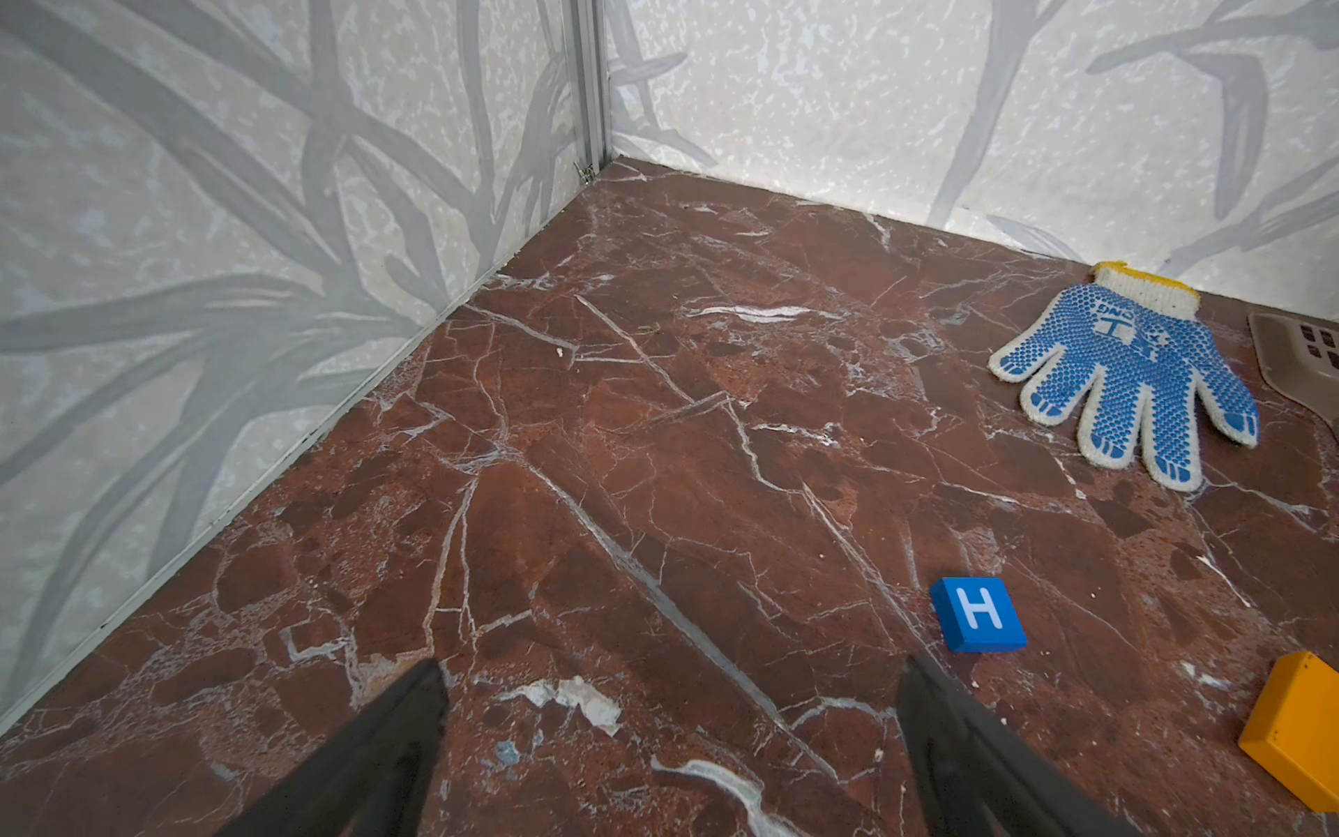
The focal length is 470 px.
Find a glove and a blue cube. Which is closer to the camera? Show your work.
Glove: at (1118, 338), depth: about 35.4 cm
Blue cube: at (973, 608), depth: about 22.4 cm
Compare the depths: 22.4 < 35.4
Closer to the camera: blue cube
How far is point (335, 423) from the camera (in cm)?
30.1
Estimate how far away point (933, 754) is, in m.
0.082
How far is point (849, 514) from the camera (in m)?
0.270
